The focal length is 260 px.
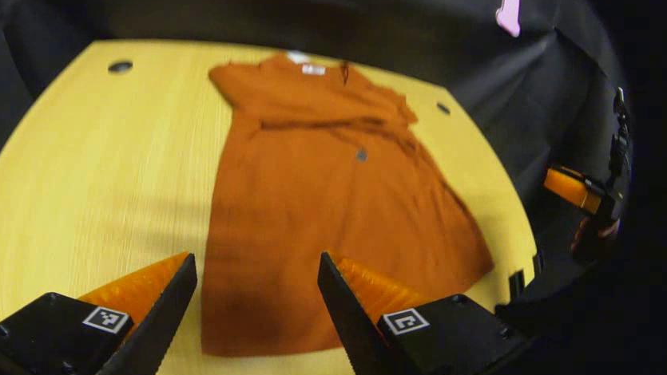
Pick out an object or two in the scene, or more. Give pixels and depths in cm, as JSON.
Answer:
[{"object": "flat garment", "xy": [323, 199], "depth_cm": 30.6}]

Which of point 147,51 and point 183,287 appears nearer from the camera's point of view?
point 183,287

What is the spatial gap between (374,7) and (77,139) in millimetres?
652

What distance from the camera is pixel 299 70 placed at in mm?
466

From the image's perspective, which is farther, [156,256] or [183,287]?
[156,256]

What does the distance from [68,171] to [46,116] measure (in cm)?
15.2

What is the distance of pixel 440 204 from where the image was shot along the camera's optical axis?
394 millimetres

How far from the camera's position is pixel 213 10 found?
360mm

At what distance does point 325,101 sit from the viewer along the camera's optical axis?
1.347ft

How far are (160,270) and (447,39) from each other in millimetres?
808

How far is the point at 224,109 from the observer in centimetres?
33.0

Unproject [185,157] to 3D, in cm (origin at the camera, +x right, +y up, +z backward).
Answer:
(-17.2, 3.8, -26.1)

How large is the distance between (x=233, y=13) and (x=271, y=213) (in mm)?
470

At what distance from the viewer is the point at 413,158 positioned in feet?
1.42

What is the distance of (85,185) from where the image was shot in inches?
7.17

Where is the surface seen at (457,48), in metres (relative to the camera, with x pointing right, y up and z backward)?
(0.413, 0.440, -0.603)

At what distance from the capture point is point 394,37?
53.6cm

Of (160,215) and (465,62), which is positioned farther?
(465,62)
